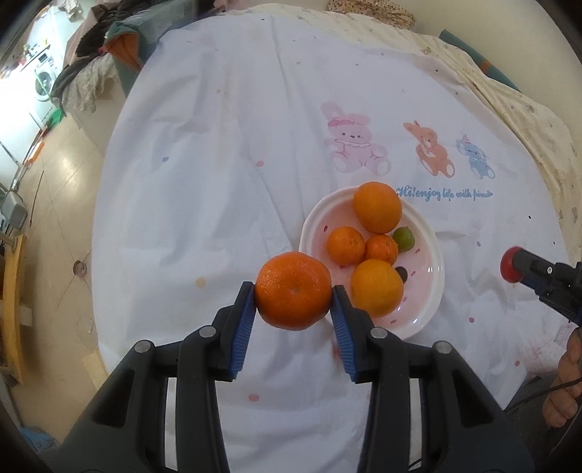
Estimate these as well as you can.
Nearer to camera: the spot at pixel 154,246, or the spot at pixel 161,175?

the spot at pixel 154,246

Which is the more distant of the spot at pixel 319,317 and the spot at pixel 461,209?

the spot at pixel 461,209

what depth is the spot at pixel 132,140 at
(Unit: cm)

24.1 cm

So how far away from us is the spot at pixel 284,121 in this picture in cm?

32.2 cm

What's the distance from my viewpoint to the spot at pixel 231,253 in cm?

22.4 cm

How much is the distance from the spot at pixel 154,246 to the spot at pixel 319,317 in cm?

19.3 cm

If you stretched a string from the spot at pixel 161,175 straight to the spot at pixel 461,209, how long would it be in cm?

47.2 cm

